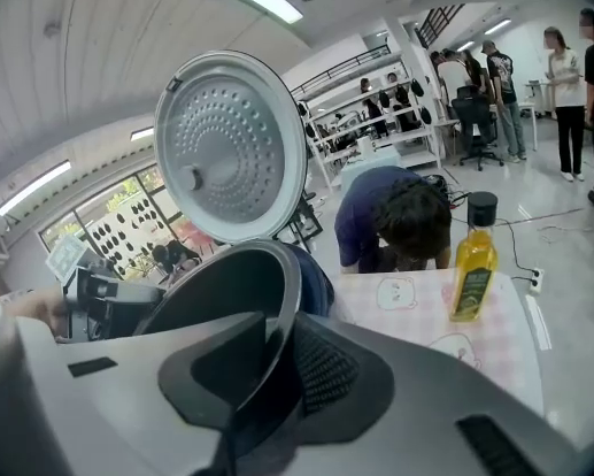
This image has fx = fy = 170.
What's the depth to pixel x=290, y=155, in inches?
6.8 inches
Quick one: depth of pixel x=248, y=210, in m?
0.240 metres
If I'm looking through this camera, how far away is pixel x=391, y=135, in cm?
260.5 centimetres
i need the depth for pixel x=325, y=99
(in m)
2.832 metres
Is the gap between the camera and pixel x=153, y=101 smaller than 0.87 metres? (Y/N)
N
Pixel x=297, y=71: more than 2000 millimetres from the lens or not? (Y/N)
Y
